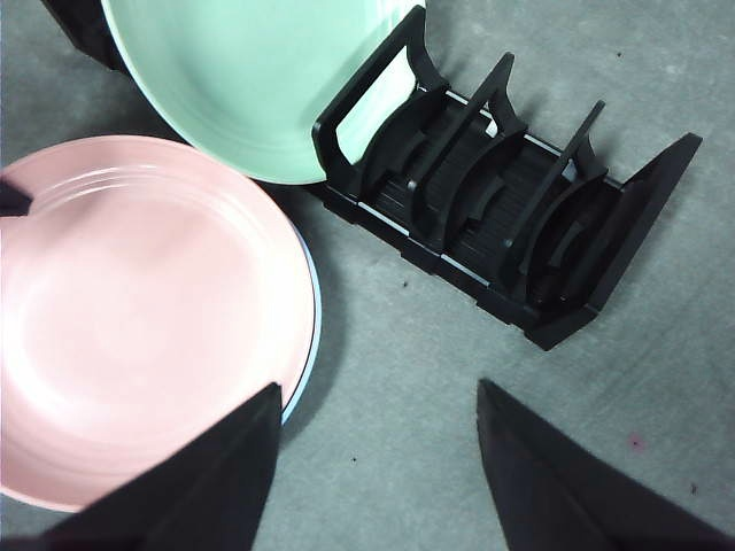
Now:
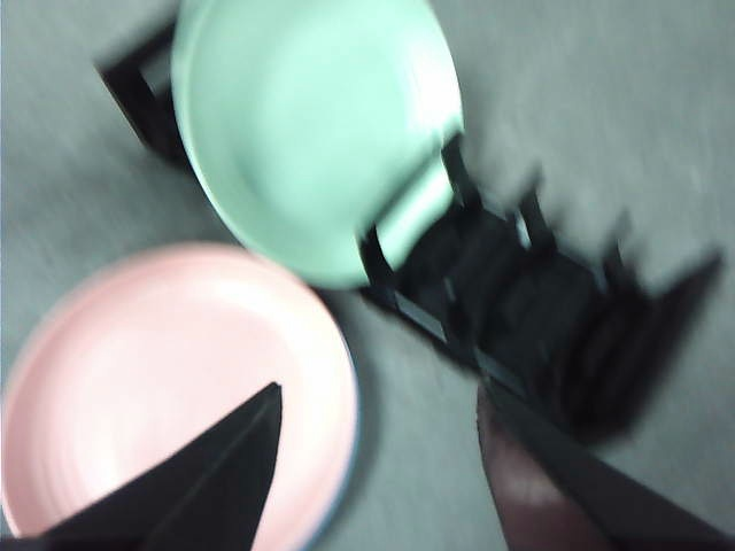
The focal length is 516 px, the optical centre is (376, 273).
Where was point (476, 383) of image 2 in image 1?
[442, 285]
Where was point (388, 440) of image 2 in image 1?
[354, 341]
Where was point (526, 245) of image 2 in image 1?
[492, 133]
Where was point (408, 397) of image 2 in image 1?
[373, 299]
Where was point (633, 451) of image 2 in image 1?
[597, 338]
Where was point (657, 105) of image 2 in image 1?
out of view
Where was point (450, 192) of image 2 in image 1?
[411, 76]
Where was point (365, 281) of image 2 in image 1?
[323, 180]
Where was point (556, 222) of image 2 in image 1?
[524, 111]
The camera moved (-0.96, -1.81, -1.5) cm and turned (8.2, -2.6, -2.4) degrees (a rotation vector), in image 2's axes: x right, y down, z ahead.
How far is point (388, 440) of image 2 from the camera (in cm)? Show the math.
Same point in image 1: (354, 341)
Lens distortion: small
Without the rotation = (354, 341) rotated by (-8.2, 2.6, 2.4) degrees = (373, 417)
Disparity in y = 417 - 440 = -23 px
Pixels from centre = 417 - 273 = 144 px
Depth = (focal length * move down - pixels from centre * move ahead) / disparity = (516 * (-1.81) - 144 * (-1.5)) / (-23) = (-933.96 - (-216)) / (-23) = -717.96 / (-23) = 31.2 cm
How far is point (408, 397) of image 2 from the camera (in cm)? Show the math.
Same point in image 1: (373, 299)
Lens distortion: small
Without the rotation = (373, 299) rotated by (-8.2, 2.6, 2.4) degrees = (394, 374)
Disparity in y = 374 - 397 = -23 px
Pixels from centre = 374 - 273 = 101 px
Depth = (focal length * move down - pixels from centre * move ahead) / disparity = (516 * (-1.81) - 101 * (-1.5)) / (-23) = (-933.96 - (-151.5)) / (-23) = -782.46 / (-23) = 34.0 cm
